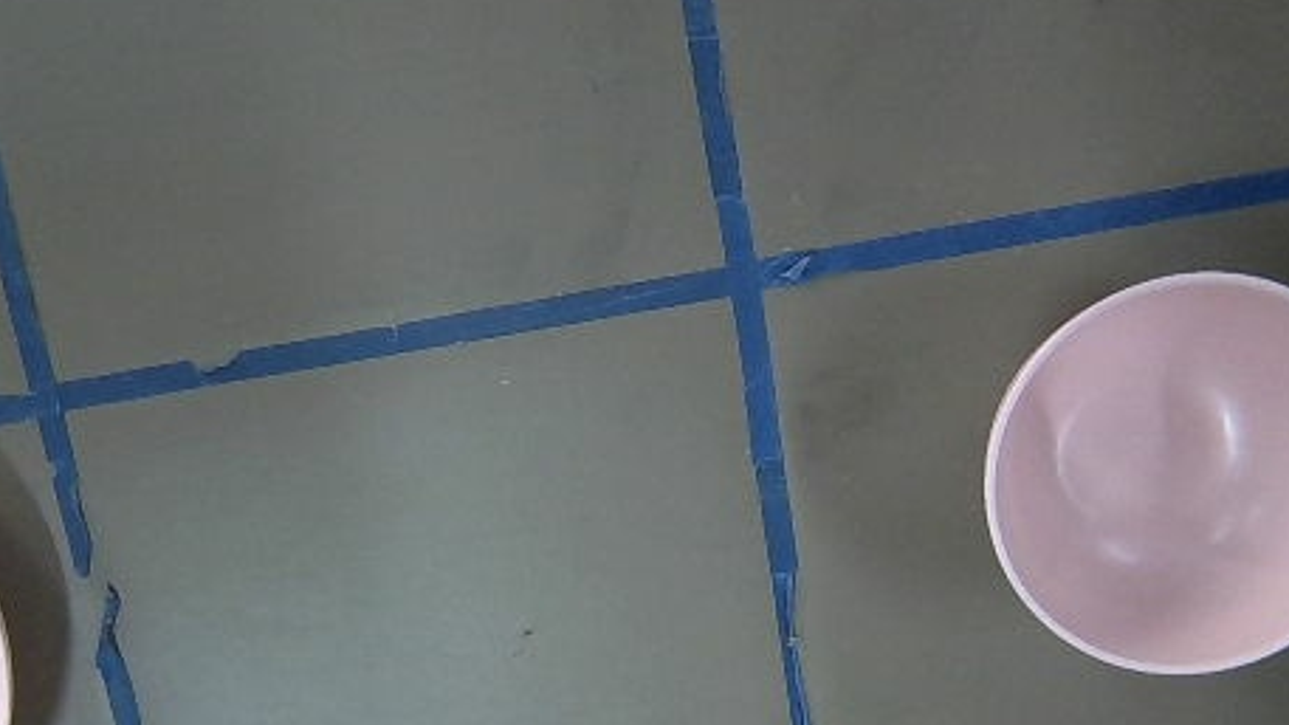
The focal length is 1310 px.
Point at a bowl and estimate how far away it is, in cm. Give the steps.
Position in the image: (1197, 444)
Edges: (1193, 275), (1193, 672)
Size in pixels = 672 − 275 = 397 px
Physical size ≈ 12.0 cm
Distance from the camera = focal length × physical size ÷ size in pixels = 1310 × 12.0 ÷ 397 = 39.6 cm
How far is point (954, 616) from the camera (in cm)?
45.2
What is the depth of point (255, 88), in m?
0.426
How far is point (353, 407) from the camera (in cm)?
44.6
